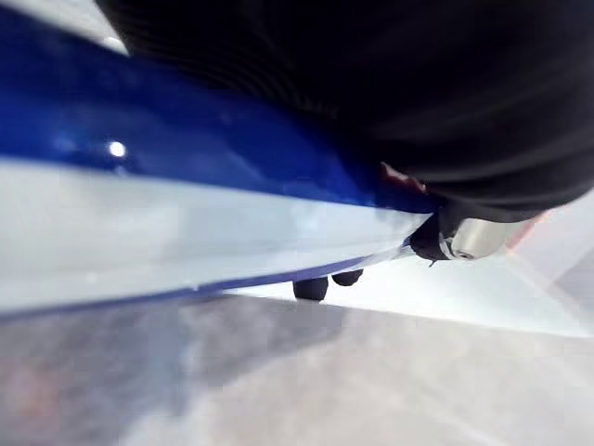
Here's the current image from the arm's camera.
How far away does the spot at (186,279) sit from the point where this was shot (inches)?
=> 2.6 in
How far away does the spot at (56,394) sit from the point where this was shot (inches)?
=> 5.0 in
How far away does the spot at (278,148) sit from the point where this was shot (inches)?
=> 2.3 in
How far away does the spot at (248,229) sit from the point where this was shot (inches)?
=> 2.5 in
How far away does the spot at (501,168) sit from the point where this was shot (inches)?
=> 2.4 in
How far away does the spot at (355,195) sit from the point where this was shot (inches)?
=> 3.0 in
